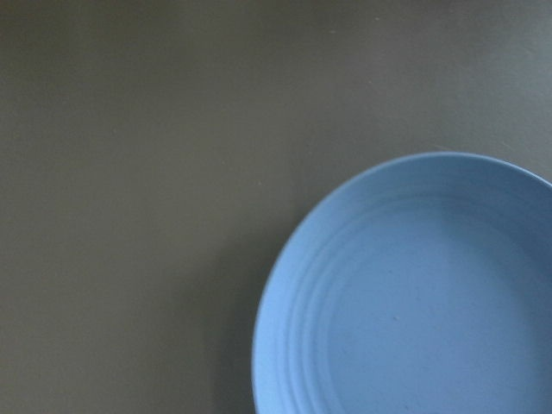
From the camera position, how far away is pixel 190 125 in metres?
0.244

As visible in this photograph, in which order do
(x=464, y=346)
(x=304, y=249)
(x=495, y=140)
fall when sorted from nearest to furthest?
(x=304, y=249) → (x=464, y=346) → (x=495, y=140)

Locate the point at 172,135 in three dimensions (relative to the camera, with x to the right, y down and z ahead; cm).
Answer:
(-6.3, -4.5, 24.3)

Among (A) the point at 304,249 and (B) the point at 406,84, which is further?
(B) the point at 406,84

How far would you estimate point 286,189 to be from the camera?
24.6 cm

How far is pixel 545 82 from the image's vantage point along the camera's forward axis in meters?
0.267

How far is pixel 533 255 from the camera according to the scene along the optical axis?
24.4 centimetres

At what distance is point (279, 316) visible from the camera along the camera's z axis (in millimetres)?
219

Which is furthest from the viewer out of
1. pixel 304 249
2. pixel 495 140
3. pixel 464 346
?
pixel 495 140

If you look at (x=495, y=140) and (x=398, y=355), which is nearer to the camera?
(x=398, y=355)

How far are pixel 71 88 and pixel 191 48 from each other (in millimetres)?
76

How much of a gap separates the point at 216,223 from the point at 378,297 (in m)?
0.106

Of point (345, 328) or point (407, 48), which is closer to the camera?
point (345, 328)

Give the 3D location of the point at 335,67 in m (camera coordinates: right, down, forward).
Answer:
(0.038, -0.090, 0.256)

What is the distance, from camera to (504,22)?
0.881ft

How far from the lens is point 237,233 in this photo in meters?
0.241

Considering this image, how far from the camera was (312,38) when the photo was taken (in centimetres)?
25.6

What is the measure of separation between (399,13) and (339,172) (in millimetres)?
114

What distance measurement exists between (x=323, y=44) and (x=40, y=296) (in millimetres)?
228

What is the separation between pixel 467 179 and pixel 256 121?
13.0 centimetres

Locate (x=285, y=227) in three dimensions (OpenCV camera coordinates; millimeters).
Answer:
(5, 11, 244)

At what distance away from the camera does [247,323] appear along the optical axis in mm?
237

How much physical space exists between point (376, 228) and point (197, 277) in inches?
4.33
